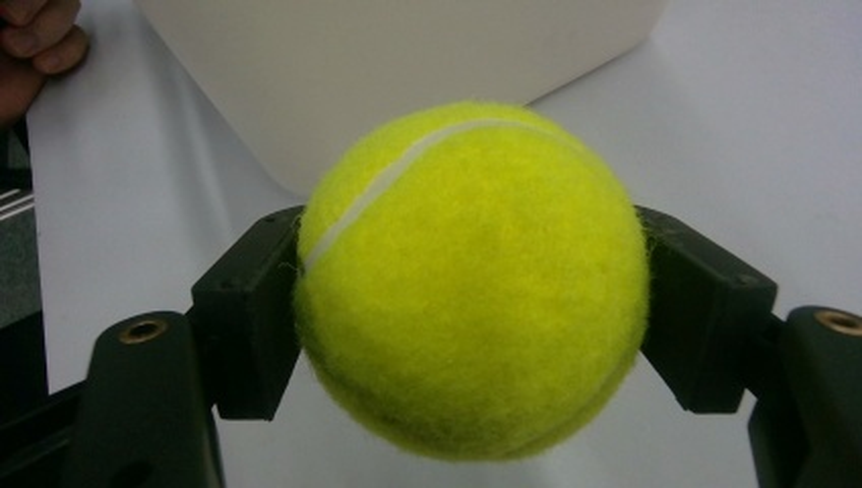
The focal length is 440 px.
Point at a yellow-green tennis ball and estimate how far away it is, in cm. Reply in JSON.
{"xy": [470, 289], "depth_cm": 7.1}
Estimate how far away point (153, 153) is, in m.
0.264
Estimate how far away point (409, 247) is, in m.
0.073
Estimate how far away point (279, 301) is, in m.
0.080
